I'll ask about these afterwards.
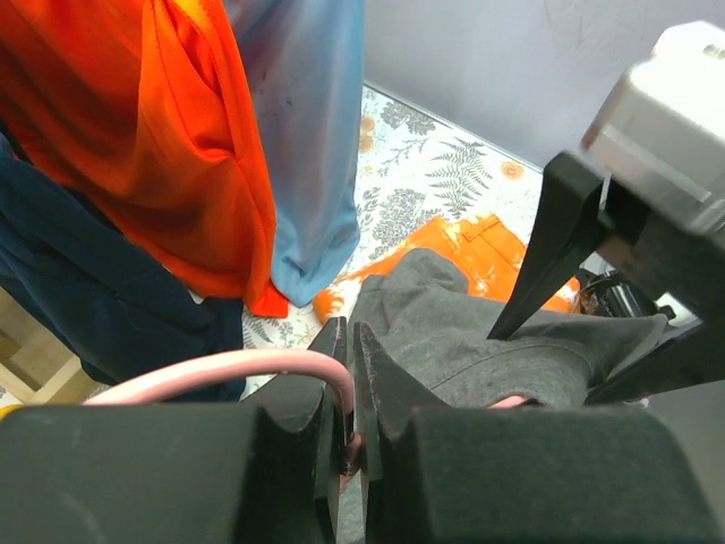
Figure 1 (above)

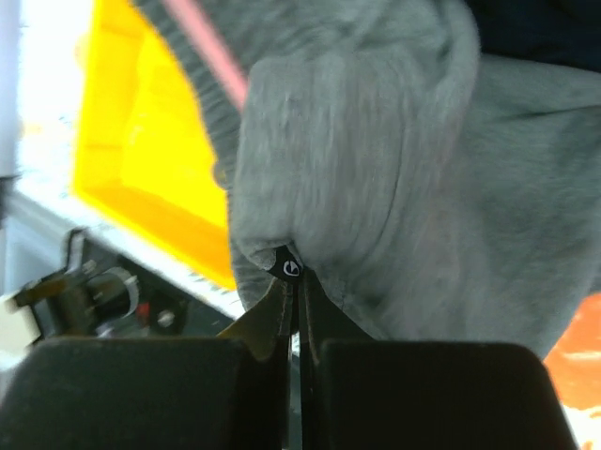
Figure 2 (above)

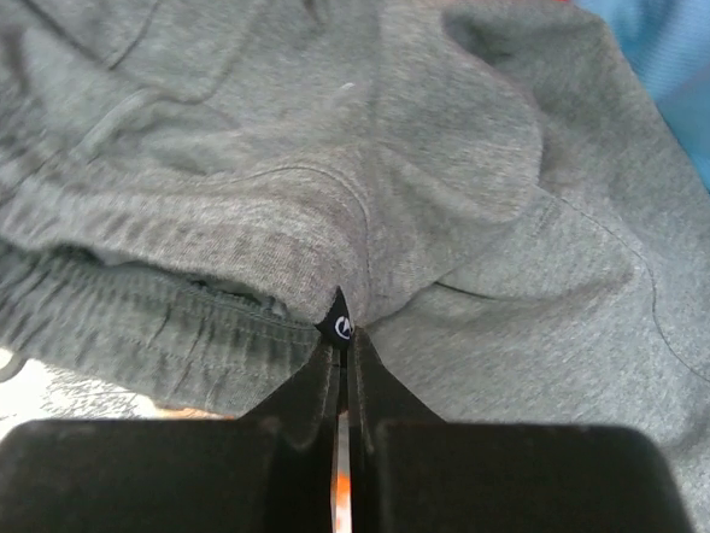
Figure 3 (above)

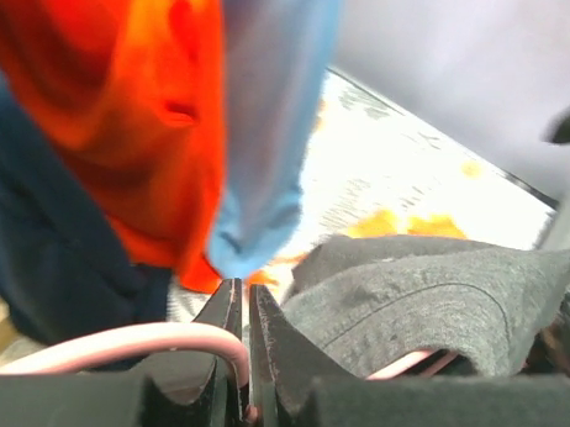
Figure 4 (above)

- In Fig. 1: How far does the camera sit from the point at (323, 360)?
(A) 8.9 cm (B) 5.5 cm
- A
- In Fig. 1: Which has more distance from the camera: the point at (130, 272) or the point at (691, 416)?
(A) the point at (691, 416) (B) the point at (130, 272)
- A
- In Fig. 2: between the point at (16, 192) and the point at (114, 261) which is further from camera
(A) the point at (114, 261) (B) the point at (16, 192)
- B
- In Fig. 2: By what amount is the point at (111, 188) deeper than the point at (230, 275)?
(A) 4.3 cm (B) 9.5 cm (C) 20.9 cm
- B
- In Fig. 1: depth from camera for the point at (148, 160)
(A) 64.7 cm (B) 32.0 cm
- B
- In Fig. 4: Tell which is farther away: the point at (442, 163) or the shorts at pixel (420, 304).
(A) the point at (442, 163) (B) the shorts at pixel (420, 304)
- A
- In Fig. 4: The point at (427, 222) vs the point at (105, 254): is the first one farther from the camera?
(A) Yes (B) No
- A
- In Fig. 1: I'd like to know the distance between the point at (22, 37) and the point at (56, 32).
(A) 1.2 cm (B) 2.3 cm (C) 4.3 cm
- C
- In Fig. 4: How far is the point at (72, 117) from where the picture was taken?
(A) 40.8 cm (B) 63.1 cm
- A
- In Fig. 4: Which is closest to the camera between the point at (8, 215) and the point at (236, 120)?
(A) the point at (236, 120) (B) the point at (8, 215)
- B
